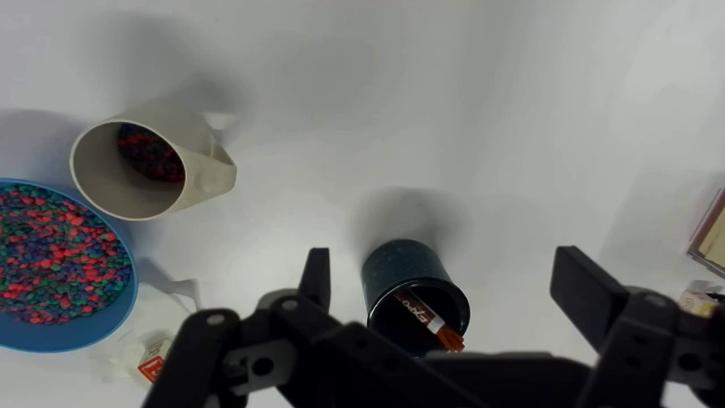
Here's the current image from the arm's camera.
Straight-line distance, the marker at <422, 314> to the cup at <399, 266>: 2.2 in.
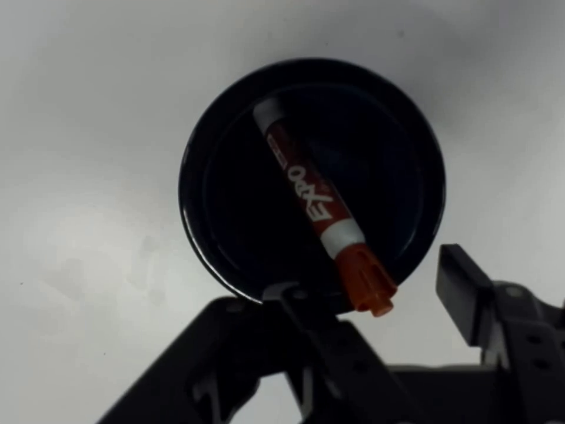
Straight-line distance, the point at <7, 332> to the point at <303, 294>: 9.5 in.
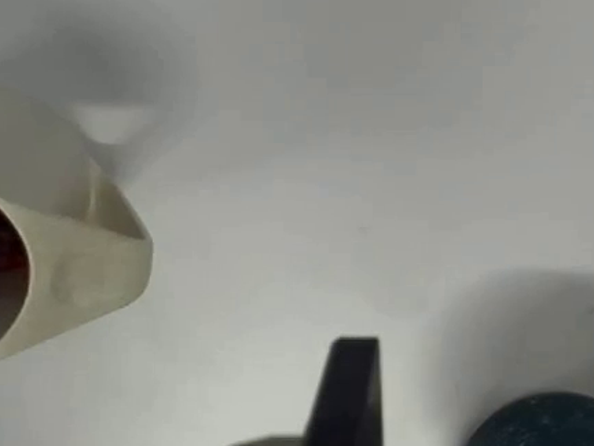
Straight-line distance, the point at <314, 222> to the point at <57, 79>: 4.6 in.
